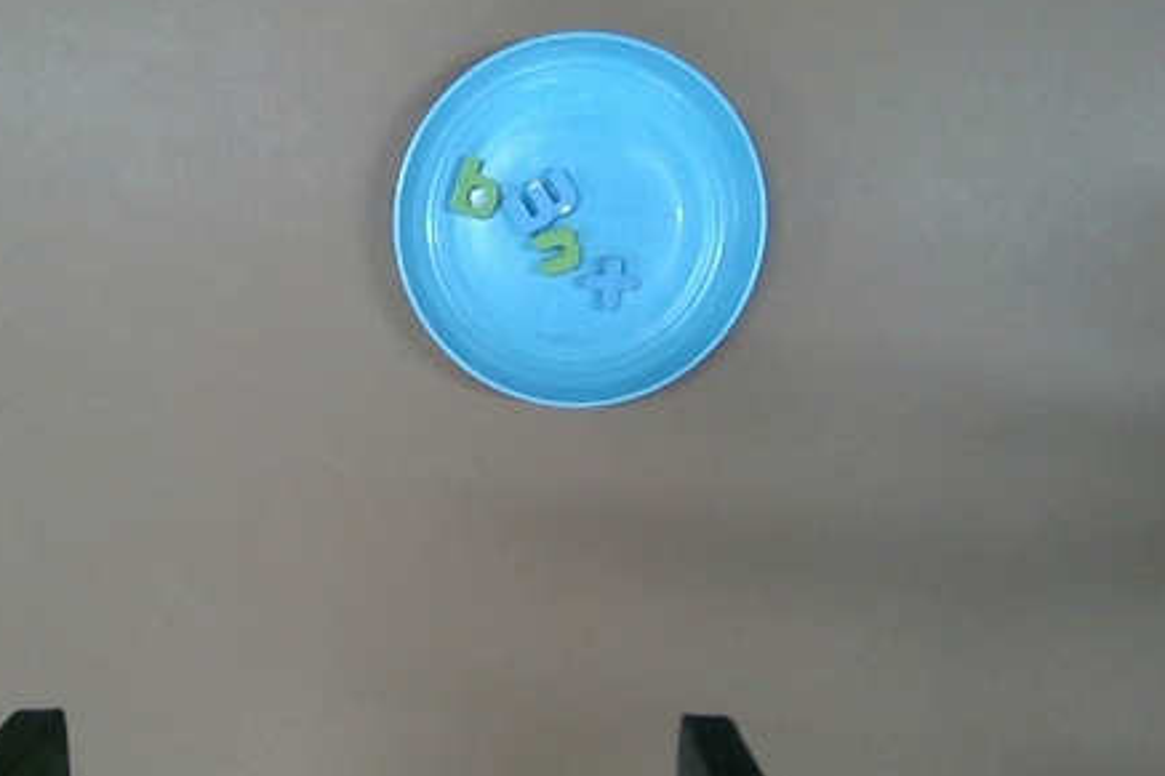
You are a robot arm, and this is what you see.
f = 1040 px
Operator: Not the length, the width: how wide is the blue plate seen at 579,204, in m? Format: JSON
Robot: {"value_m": 0.199}
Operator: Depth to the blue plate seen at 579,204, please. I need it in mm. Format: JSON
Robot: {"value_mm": 571}
